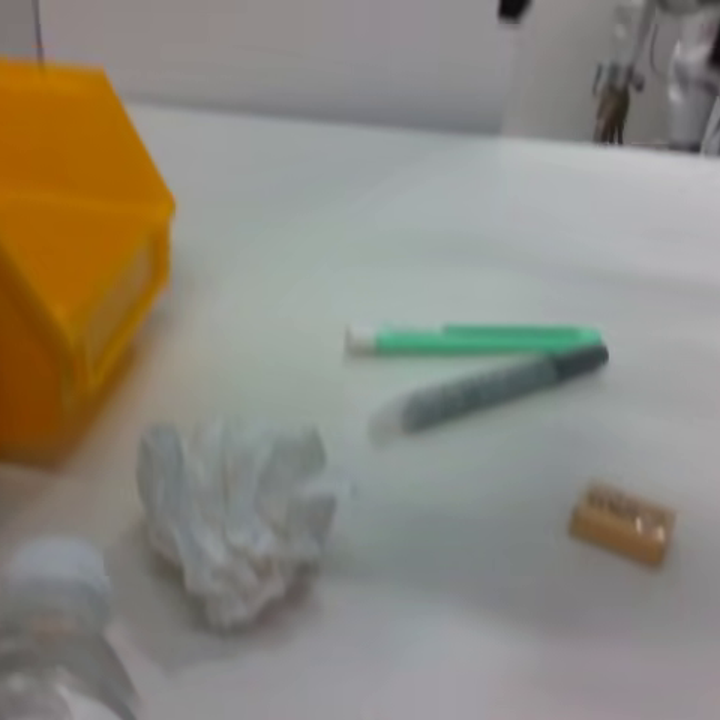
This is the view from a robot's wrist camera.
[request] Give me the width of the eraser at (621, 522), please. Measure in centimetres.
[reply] ~2.2 centimetres
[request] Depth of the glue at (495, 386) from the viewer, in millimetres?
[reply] ~411 millimetres
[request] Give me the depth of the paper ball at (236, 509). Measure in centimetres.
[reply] ~29.7 centimetres
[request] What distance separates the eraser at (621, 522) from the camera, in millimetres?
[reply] ~334 millimetres
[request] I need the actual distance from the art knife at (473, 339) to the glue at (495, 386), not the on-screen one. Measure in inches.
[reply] ~1.8 inches
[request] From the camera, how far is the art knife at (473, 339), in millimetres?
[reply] ~450 millimetres
